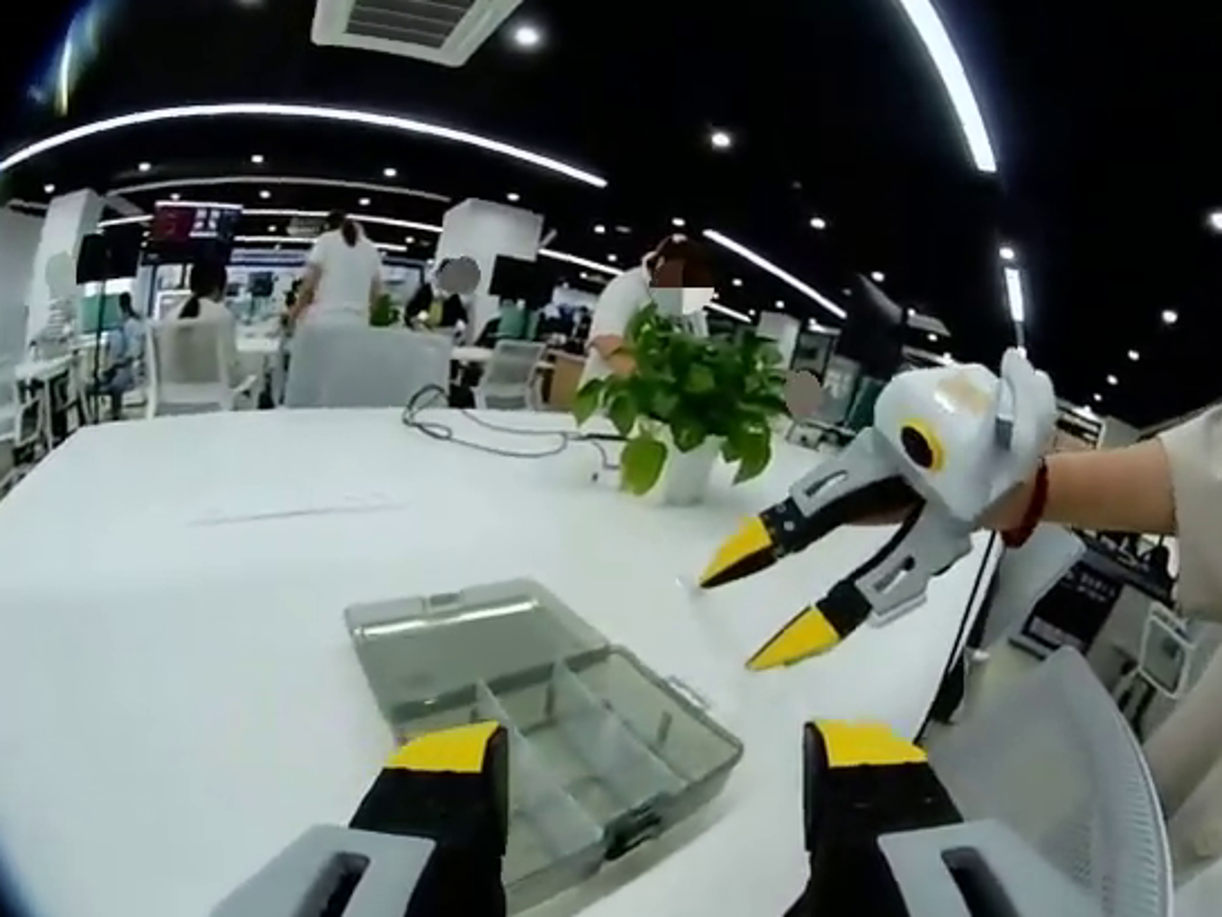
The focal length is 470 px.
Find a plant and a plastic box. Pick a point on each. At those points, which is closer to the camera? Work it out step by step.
Plant: pixel (701, 387), depth ≈ 67.7 cm
Plastic box: pixel (618, 756), depth ≈ 23.9 cm
Comparison: 23.9 < 67.7
Closer: plastic box
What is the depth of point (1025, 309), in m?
3.73
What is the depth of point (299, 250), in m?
3.90
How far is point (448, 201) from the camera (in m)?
4.51
